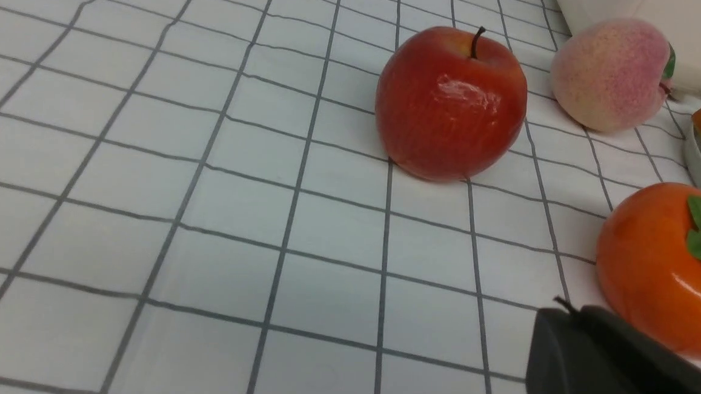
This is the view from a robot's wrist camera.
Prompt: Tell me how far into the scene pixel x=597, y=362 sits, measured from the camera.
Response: Roughly 9.2 cm.

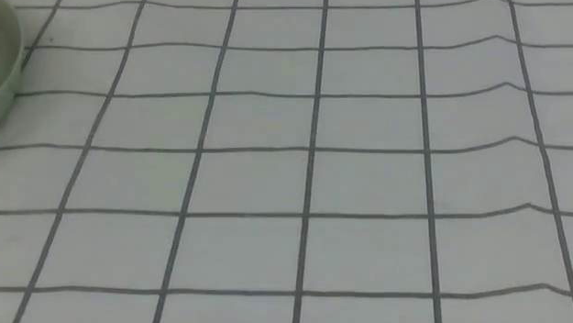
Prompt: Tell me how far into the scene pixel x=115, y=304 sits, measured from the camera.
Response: Roughly 29.0 cm.

